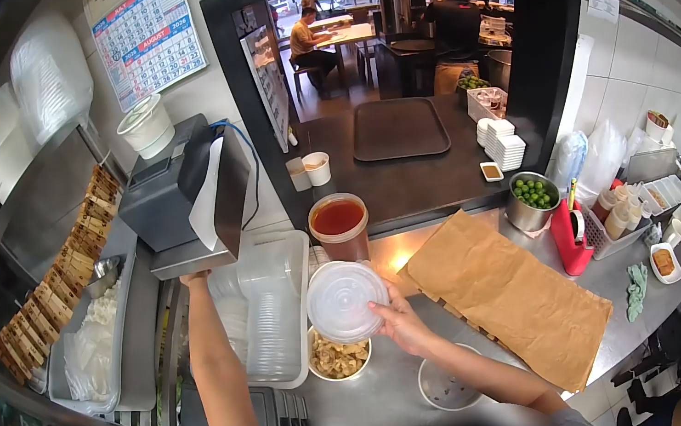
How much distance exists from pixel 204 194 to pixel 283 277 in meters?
0.29

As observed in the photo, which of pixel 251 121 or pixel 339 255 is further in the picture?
pixel 339 255

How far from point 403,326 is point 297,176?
0.62 m

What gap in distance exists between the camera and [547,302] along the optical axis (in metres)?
0.53

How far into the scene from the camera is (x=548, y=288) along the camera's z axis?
21.80 inches

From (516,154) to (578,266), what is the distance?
0.40 meters

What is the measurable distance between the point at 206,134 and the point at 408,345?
511 millimetres

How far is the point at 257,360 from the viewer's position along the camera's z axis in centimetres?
51.2

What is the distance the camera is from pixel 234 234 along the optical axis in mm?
445

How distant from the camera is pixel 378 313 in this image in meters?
0.42

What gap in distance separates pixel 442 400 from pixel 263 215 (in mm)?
575

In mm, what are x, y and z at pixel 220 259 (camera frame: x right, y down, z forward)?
(-196, 71, 425)

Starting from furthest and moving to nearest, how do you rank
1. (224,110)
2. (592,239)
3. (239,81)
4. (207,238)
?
1. (592,239)
2. (224,110)
3. (239,81)
4. (207,238)

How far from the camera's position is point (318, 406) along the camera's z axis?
1.738ft

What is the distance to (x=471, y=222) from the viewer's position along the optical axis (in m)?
0.74

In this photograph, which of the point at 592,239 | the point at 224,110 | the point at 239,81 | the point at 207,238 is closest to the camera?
the point at 207,238

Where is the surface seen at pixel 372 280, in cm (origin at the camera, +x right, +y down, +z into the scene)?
(5.3, 11.4, 47.2)

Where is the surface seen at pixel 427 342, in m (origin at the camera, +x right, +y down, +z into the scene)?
(0.126, 0.192, 0.373)

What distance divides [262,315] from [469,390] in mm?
458

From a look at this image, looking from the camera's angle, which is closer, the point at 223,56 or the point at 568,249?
the point at 223,56

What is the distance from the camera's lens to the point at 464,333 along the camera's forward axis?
0.56 meters

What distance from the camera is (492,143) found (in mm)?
815

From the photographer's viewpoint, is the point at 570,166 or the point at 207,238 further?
the point at 570,166
